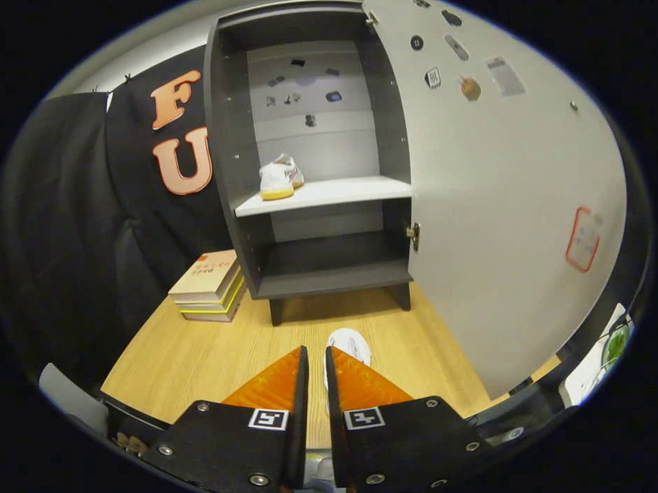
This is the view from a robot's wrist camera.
The camera sees the wooden worktop located at x=188, y=356 at a depth of 15.4 in.
Looking at the point at x=270, y=147 and the yellowish sole located at x=277, y=194, the one further back is the point at x=270, y=147.
The point at x=139, y=262 sits deeper in the scene than the point at x=272, y=208, by 15.2 in.
From where the picture was taken, the point at x=398, y=294 is about 20.1 in away.
From where the picture was taken, the point at x=374, y=163 is about 24.8 in away.
Seen from the camera, the point at x=406, y=188 lies at a depth of 16.1 in.
